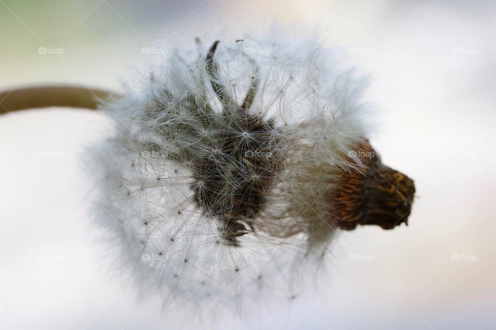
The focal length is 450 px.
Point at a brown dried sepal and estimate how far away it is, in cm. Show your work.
Pixel: (373, 193)
Opposite edges: (340, 176), (409, 213)
Size in the image = √((409 − 340)² + (213 − 176)²) = 78 px
Real size ≈ 1.1 cm
Depth = focal length × real size / size in the image = 450 × 1.1 / 78 = 6.3 cm
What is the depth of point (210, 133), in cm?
5.3
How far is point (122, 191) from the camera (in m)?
0.058
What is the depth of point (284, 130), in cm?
5.4
